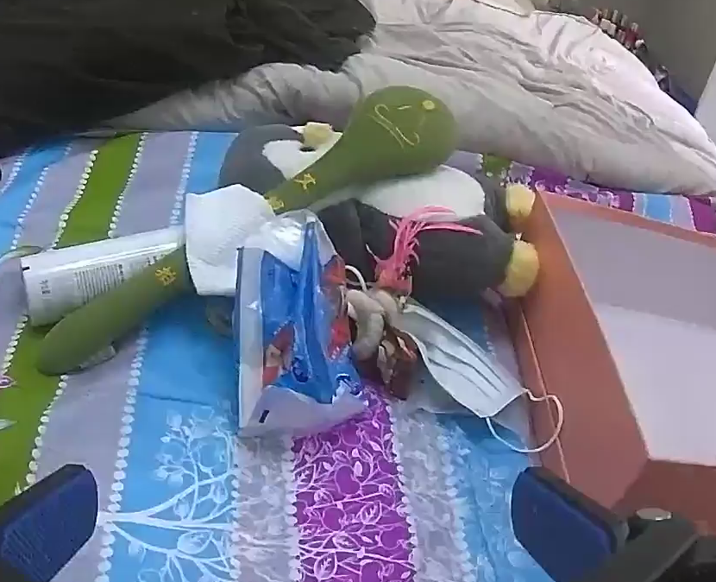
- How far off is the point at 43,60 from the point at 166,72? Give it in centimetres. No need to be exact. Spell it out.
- Fifteen centimetres.
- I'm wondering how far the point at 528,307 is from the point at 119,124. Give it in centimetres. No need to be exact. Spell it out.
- Fifty-two centimetres.
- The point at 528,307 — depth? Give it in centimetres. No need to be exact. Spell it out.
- Sixty centimetres.
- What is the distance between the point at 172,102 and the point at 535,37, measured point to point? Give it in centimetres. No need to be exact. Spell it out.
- Eighty-eight centimetres.
